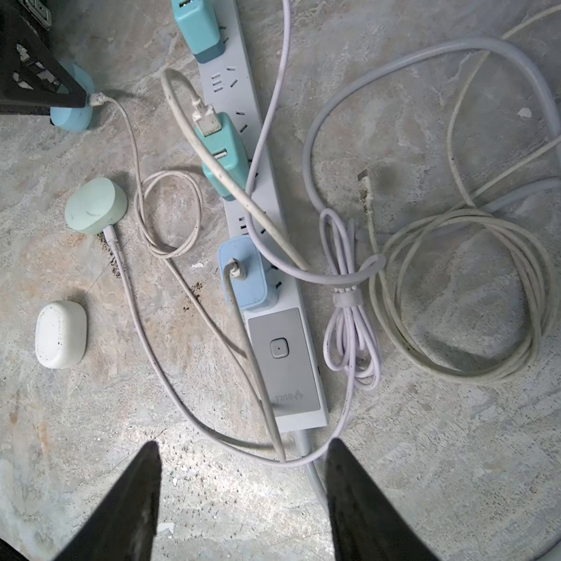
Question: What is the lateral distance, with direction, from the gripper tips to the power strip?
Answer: Estimate: 1.1 inches right.

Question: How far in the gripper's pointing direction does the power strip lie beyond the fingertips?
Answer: I'd say 4.9 inches.

